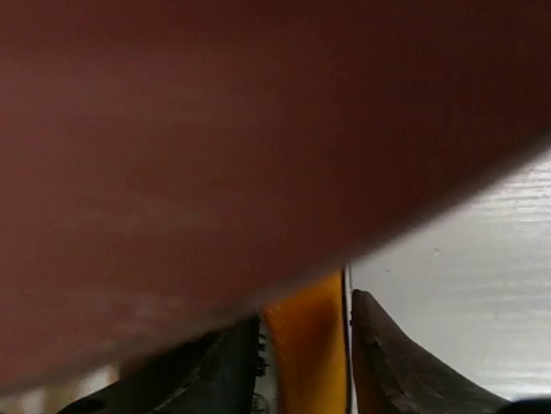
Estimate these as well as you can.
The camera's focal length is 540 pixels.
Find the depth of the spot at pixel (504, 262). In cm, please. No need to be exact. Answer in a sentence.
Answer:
As far as I can tell, the spot at pixel (504, 262) is 20 cm from the camera.
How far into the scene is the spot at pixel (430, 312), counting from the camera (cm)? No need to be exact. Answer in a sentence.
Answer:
The camera is separated from the spot at pixel (430, 312) by 20 cm.
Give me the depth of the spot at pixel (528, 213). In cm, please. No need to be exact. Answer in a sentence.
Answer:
Along the camera's viewing axis, the spot at pixel (528, 213) is 20 cm out.
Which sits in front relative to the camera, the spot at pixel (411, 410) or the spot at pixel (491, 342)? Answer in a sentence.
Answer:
Of the spot at pixel (411, 410) and the spot at pixel (491, 342), the camera is closer to the spot at pixel (411, 410).
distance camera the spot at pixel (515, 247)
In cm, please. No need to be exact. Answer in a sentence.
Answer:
As far as I can tell, the spot at pixel (515, 247) is 20 cm from the camera.
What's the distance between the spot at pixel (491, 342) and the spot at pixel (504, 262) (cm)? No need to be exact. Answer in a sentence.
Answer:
Going straight from the spot at pixel (491, 342) to the spot at pixel (504, 262) covers 3 cm.
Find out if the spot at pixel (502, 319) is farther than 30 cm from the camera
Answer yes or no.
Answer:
no
